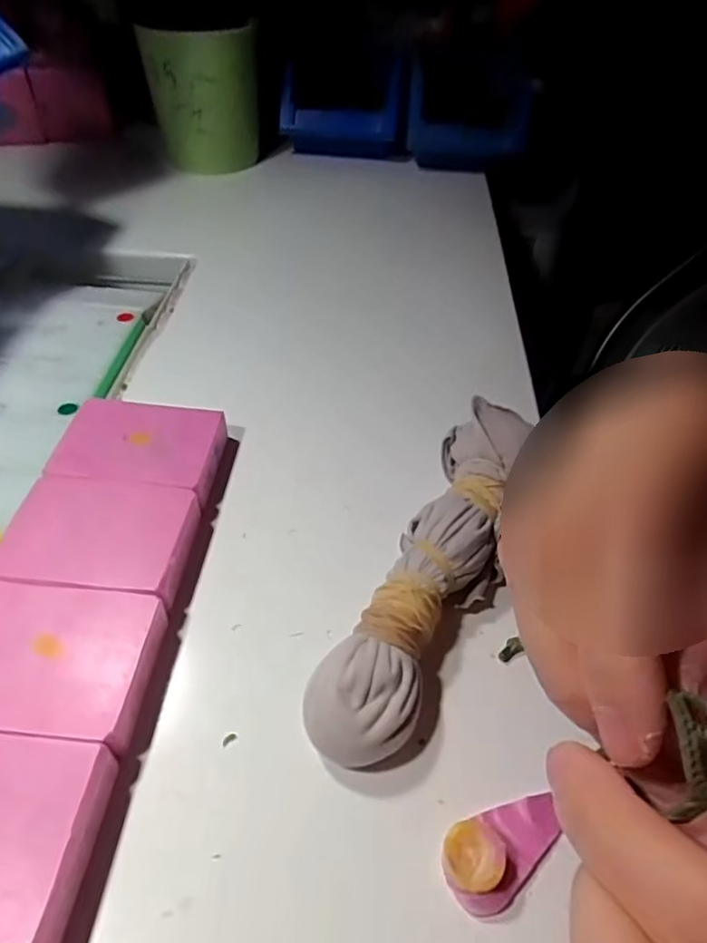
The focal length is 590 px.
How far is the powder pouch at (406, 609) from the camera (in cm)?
25.8
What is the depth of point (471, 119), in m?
0.567
